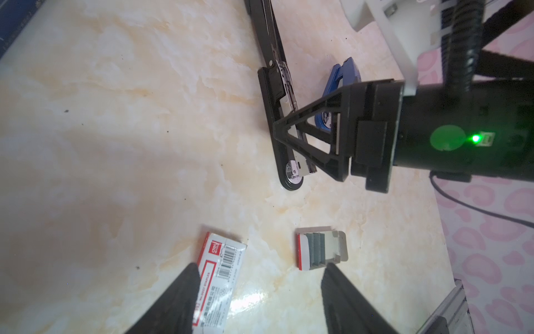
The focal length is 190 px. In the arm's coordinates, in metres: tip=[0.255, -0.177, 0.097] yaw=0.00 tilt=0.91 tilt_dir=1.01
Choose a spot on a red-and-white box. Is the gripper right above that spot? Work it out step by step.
Red-and-white box: at (219, 261)
Going straight down, the gripper lands at: (205, 253)
Offset right in the image ≈ 0.013 m
Offset up in the image ≈ -0.008 m
Image right, in the arm's axes = (cos(yaw), sin(yaw)) = (cos(0.00), sin(0.00)) = (1.000, 0.000)
Image up, in the arm's axes = (-sin(yaw), cos(yaw)) = (0.000, 1.000)
Move = offset right × image right + offset up × image up = 0.013 × (1.000, 0.000) + (-0.008) × (0.000, 1.000) = (0.013, -0.008) m
Goal = tip + move = (0.255, -0.177) + (0.013, -0.008) = (0.268, -0.185) m
Distance to move = √(0.013² + (-0.008)²) = 0.015 m
Lined up (within 0.02 m)? 0.015 < 0.02, so yes
